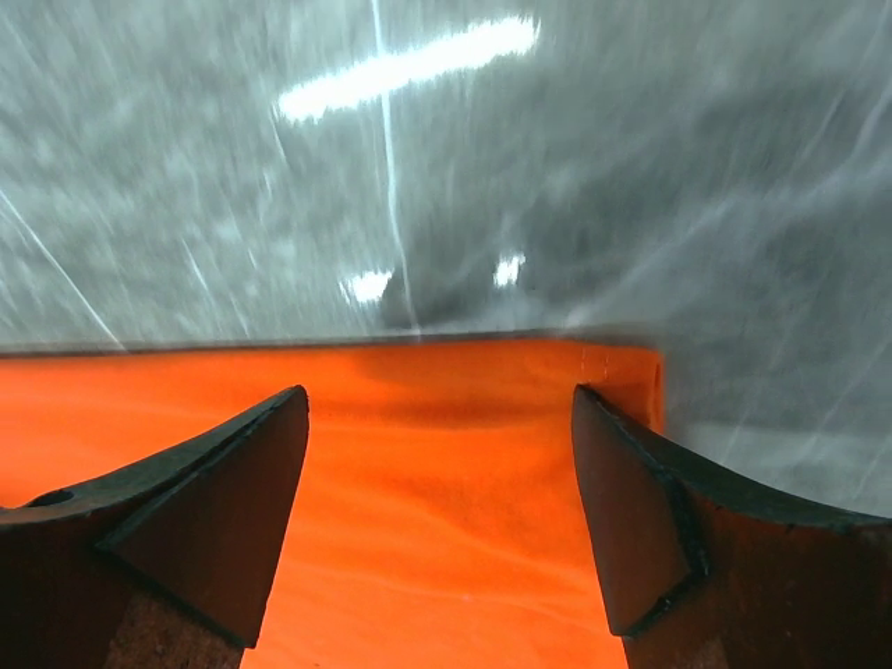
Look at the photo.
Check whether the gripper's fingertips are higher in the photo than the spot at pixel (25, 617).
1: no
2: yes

2

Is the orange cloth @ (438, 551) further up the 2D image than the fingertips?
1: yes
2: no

2

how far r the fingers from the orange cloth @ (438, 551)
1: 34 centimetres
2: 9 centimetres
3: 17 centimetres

2

